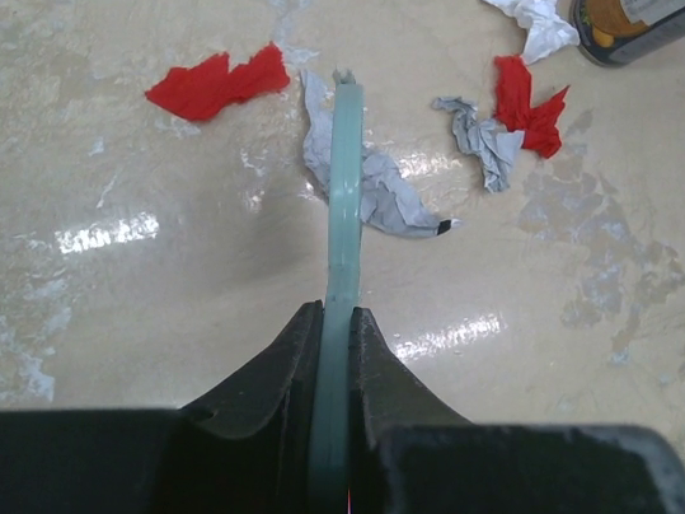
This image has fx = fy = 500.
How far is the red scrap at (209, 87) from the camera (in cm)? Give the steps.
Physical size ≈ 8.4 cm
Edges: (156, 104), (283, 65)
Apparent size = sqrt((283 - 156)^2 + (104 - 65)^2) = 133 px
Distance from the camera = focal length * physical size / apparent size = 500 * 8.4 / 133 = 31.6 cm
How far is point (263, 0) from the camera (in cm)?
32.8
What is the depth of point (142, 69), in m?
0.306
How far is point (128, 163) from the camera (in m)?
0.301
